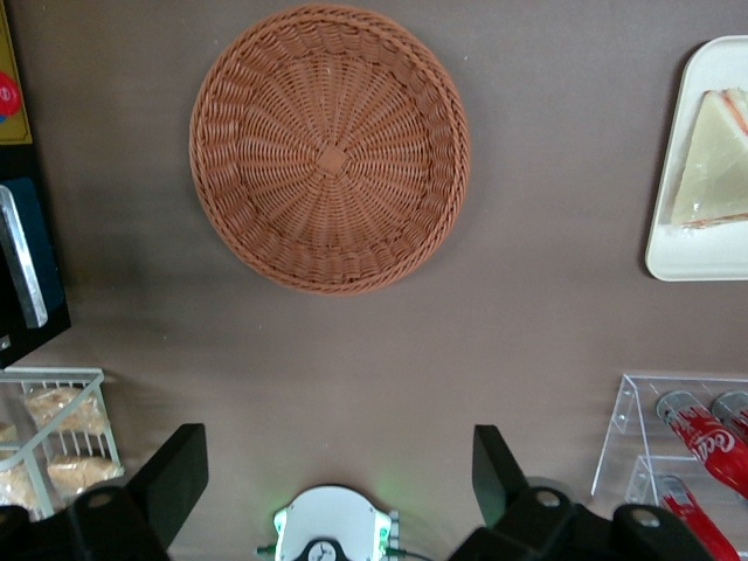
Is the gripper going to be short of the basket near (331, 146) even after moving 50 cm in the direction it points?
A: Yes B: No

B

Please report the left/right offset of the basket near (331, 146) from the gripper.
A: right by 3.7 cm B: left by 3.7 cm

B

Relative to the claw's center line in the wrist camera, how far up or down is the basket near (331, 146)?
A: down by 14.9 cm B: up by 14.9 cm

B

